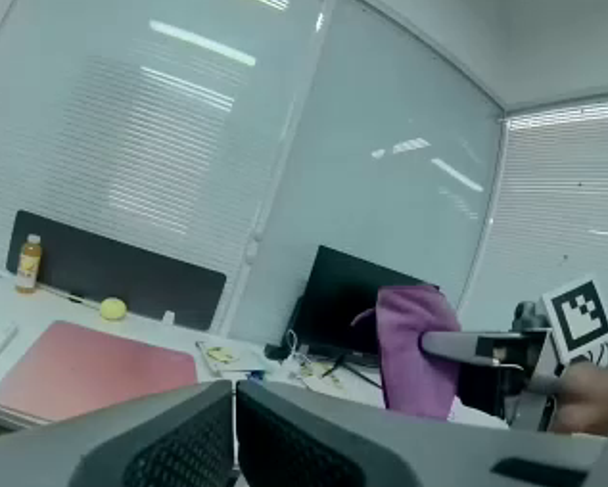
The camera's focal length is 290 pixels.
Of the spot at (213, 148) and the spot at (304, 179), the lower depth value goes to the spot at (213, 148).
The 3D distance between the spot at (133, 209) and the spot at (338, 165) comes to 32 inches.
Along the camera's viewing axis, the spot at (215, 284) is 39 inches out.
